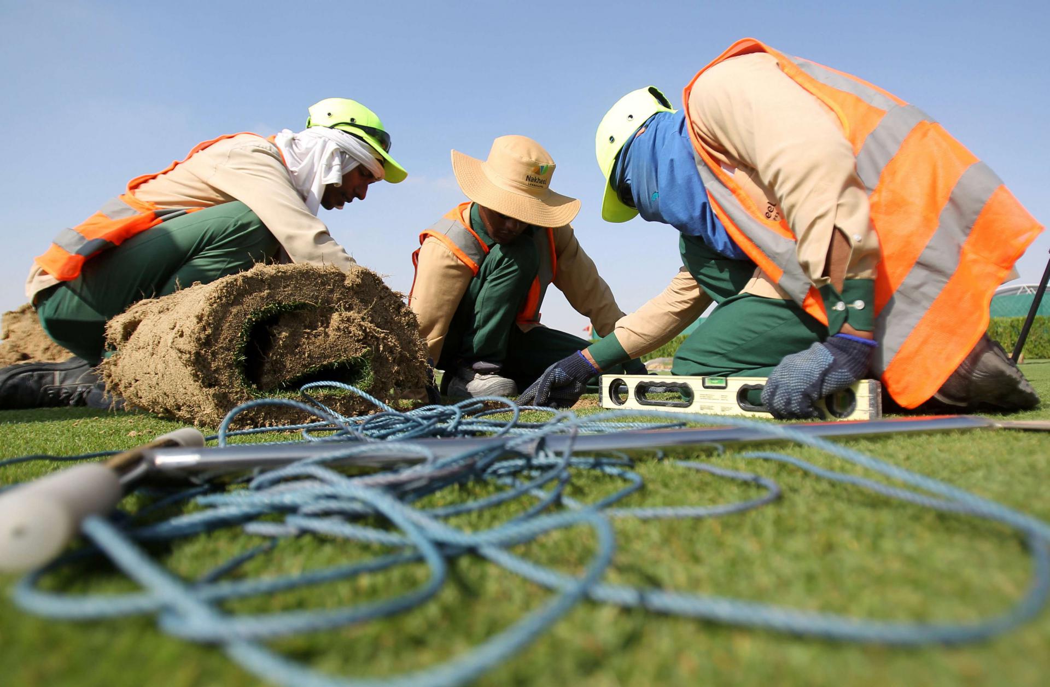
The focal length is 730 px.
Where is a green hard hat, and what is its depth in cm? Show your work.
Pixel: (619, 135)
Edge pixels: (602, 217), (639, 88)
Size in the image = √((639 − 602)² + (217 − 88)²) = 134 px
Physical size ≈ 33.6 cm
Distance = focal length × physical size / size in the image = 730 × 33.6 / 134 = 183.0 cm
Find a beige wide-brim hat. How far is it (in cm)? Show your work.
Pixel: (515, 182)
Edge pixels: (453, 151), (577, 212)
Size in the image = √((577 − 453)² + (212 − 151)²) = 138 px
Physical size ≈ 36.9 cm
Distance = focal length × physical size / size in the image = 730 × 36.9 / 138 = 195.2 cm
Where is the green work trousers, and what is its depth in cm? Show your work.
Pixel: (152, 272)
Edge pixels: (43, 325), (260, 220)
Size in the image = √((260 − 43)² + (325 − 220)²) = 241 px
Physical size ≈ 59.3 cm
Distance = focal length × physical size / size in the image = 730 × 59.3 / 241 = 179.6 cm
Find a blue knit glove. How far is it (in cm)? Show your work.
Pixel: (816, 375)
Edge pixels: (763, 405), (874, 342)
Size in the image = √((874 − 763)² + (405 − 342)²) = 128 px
Physical size ≈ 23.3 cm
Distance = focal length × physical size / size in the image = 730 × 23.3 / 128 = 132.9 cm
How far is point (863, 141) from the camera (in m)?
1.39
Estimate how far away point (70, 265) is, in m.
1.67
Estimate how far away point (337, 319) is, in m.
1.54
